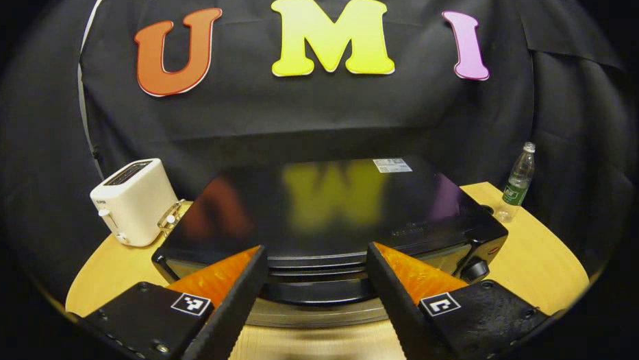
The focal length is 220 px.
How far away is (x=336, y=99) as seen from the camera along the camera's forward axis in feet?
1.655

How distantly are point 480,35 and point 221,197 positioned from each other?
83.4 centimetres

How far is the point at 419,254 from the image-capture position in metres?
0.135

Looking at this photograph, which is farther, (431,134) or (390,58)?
(431,134)

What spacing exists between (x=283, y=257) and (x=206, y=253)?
60 millimetres

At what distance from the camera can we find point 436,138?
555mm

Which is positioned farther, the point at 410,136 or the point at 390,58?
the point at 410,136

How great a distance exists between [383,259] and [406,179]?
136 millimetres

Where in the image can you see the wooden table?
(543, 252)

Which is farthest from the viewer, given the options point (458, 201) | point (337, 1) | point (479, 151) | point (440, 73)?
point (479, 151)

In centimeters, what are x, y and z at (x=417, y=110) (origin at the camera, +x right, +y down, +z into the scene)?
(26.4, -20.8, 51.8)

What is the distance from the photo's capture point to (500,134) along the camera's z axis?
0.544 meters

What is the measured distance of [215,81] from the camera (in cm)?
46.5

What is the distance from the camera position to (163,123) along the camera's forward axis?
0.493m

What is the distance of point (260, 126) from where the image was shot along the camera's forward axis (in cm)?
52.2

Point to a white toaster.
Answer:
(133,200)

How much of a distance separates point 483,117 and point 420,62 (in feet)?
0.967

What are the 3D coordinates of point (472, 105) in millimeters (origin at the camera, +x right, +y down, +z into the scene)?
(466, -246, 511)

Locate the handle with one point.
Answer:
(314, 286)

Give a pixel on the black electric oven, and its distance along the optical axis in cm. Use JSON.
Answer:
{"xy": [324, 210], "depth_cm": 19.2}

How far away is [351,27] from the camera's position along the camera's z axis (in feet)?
1.412

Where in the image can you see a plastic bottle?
[519, 180]
